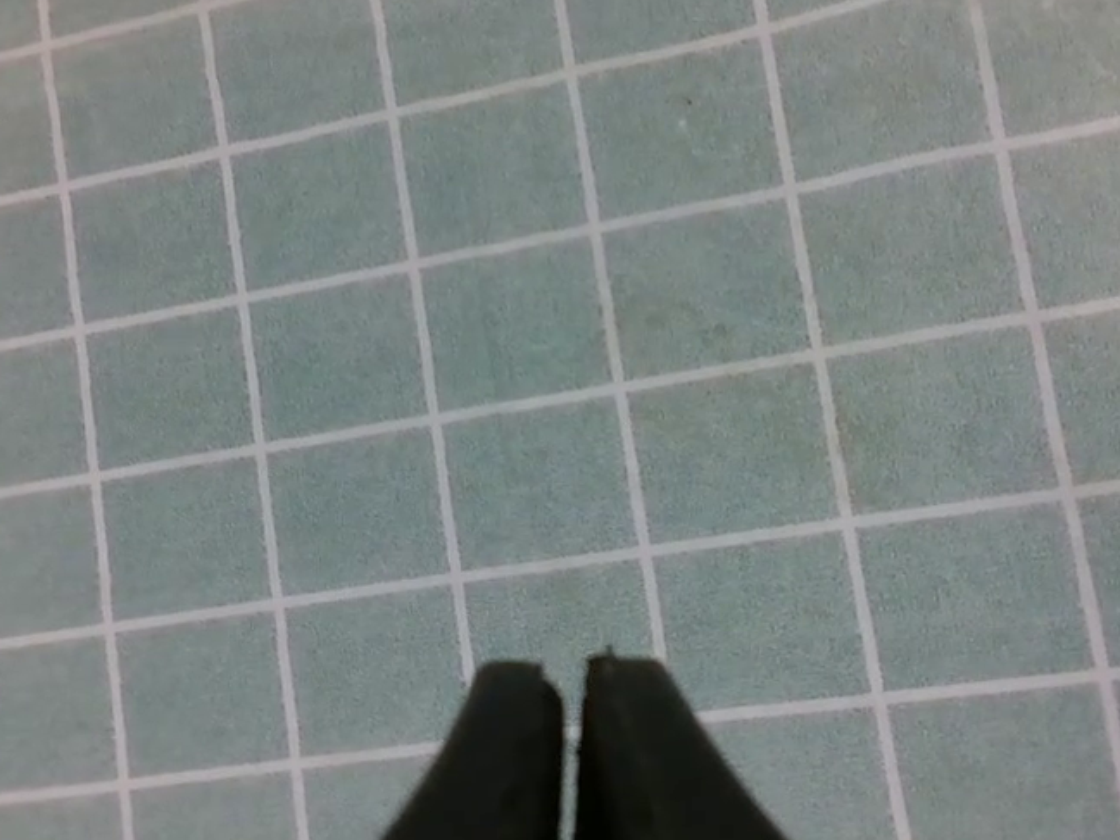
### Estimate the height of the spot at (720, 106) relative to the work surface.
It's 0 mm up.

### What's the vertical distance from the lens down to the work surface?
The camera is at 360 mm.

